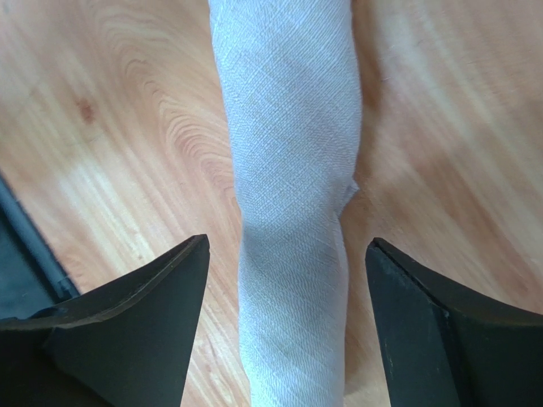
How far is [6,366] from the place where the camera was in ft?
0.166

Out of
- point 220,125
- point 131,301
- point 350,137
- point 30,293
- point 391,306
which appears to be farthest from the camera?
point 30,293

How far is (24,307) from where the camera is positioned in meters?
0.328

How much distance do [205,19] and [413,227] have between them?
142 millimetres

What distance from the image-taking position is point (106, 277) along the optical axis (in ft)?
0.891

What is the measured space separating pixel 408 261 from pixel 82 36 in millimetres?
225

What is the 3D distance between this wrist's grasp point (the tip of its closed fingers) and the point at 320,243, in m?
0.015

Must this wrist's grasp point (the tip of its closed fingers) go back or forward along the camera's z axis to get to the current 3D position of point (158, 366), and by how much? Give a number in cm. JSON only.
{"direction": "back", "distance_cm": 5.4}

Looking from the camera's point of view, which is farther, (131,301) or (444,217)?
(444,217)

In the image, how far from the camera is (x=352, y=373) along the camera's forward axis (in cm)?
19.6

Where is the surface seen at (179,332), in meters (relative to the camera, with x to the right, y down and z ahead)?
(-0.028, 0.040, 0.113)

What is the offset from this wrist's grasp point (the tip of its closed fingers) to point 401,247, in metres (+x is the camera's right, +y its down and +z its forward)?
(0.055, 0.004, 0.016)

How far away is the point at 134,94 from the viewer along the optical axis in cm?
21.4

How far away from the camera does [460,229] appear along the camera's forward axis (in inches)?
6.00

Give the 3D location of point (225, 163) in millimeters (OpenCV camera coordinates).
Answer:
(-24, -22, 198)

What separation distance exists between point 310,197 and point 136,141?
0.422 feet

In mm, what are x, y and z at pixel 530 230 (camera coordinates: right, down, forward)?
(104, 11, 140)

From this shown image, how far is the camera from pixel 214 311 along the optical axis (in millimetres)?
230

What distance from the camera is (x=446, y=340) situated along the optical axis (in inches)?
2.78

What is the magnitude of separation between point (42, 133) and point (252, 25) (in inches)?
7.88

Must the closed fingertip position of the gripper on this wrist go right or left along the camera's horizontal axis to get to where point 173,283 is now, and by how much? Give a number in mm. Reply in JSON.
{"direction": "left", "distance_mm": 34}

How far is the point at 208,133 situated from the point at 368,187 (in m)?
0.090

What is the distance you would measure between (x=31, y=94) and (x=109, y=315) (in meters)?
0.246

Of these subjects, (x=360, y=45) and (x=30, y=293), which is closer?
(x=360, y=45)

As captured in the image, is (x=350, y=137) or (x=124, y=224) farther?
(x=124, y=224)

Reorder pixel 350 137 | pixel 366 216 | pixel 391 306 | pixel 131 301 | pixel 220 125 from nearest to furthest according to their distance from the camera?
pixel 131 301, pixel 391 306, pixel 350 137, pixel 366 216, pixel 220 125

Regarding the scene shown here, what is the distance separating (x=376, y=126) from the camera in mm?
157
